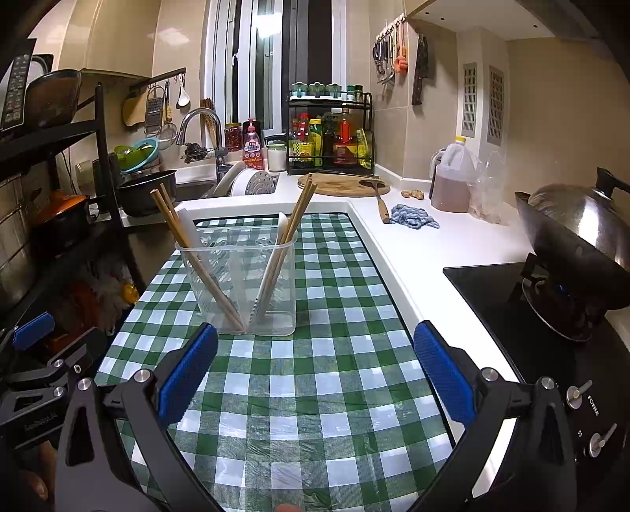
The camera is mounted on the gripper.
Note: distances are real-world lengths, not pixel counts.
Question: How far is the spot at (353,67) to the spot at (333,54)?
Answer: ~0.159 m

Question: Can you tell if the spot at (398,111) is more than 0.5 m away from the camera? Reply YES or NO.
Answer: YES

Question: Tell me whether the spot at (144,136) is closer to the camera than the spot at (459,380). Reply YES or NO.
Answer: NO

